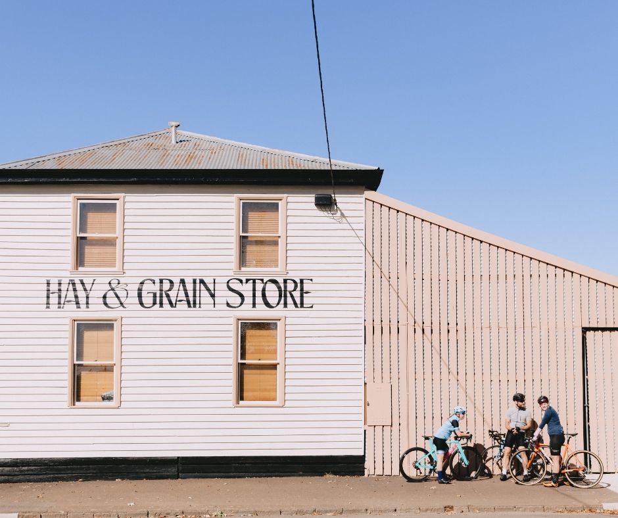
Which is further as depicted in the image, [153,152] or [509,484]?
[153,152]

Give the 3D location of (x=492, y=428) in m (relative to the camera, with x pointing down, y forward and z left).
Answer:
(3.53, 13.96, -3.80)

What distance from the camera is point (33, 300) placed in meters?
14.2

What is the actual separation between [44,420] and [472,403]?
29.2 feet

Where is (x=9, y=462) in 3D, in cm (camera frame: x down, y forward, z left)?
(419, 1384, 616)

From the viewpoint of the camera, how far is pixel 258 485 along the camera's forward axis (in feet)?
43.3

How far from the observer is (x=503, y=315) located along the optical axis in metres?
14.2

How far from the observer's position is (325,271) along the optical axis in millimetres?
14359

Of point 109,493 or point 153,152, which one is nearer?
point 109,493

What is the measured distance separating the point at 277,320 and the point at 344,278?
1.68m

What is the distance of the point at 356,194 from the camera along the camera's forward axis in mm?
14578

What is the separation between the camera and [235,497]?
1223cm

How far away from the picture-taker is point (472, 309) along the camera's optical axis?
14.3 m

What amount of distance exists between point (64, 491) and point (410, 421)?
22.9 feet

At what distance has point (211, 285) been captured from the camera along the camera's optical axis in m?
14.3

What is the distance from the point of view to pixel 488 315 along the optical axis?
14219mm

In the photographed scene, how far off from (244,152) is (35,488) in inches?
335

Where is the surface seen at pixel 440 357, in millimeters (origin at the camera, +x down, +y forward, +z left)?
(2086, 14180, -2779)

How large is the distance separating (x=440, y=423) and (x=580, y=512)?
3365 millimetres

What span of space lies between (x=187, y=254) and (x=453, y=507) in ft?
23.8
